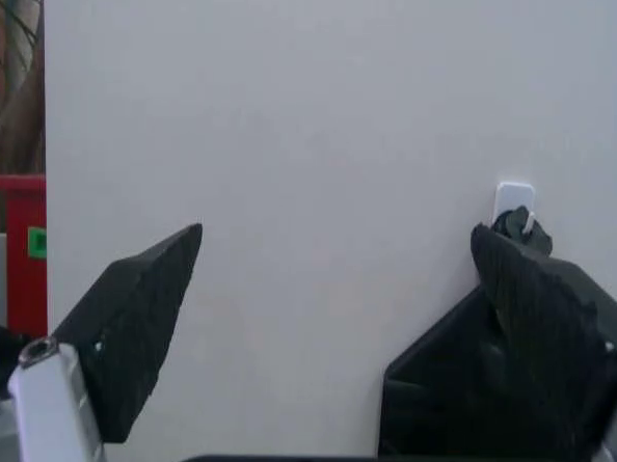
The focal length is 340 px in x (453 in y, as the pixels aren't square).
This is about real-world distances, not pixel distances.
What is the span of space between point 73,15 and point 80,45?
28 mm

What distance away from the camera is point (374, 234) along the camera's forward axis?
1.450ft

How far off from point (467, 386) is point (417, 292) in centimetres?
11.2

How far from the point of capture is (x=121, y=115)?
428 millimetres

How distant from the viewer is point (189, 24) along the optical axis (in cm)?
42.1

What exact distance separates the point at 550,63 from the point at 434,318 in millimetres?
286

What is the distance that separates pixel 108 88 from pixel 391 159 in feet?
1.20

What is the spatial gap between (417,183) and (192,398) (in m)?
0.37

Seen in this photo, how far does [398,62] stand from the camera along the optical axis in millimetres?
427

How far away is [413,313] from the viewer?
17.74 inches

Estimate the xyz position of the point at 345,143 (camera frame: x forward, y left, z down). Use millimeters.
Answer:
(433, -47, -84)

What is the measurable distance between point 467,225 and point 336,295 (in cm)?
18.7

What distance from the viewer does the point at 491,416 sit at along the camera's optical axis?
0.44 metres

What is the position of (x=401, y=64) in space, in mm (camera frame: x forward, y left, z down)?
(427, -118, -158)

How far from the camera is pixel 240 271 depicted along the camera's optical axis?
0.44m

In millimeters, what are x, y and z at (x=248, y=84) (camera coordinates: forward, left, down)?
(427, 75, -138)

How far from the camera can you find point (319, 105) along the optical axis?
1.409 feet

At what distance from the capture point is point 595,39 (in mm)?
426
